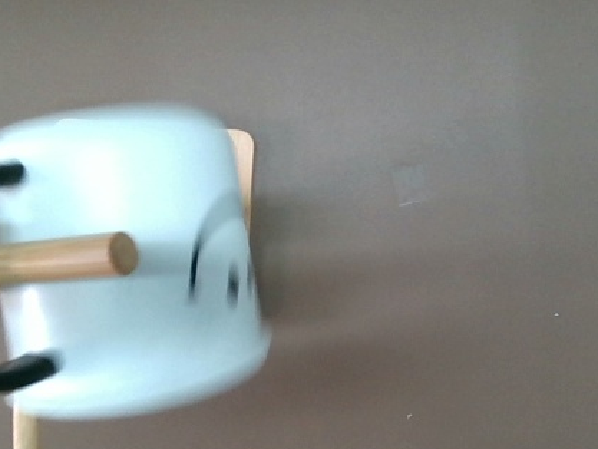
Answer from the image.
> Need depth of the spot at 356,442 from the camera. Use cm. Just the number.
46
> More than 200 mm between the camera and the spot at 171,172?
no
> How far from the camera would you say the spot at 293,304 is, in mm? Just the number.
454
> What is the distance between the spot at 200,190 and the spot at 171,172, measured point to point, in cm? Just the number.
1
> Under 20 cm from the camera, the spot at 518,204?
no
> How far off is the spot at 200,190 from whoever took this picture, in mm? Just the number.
178
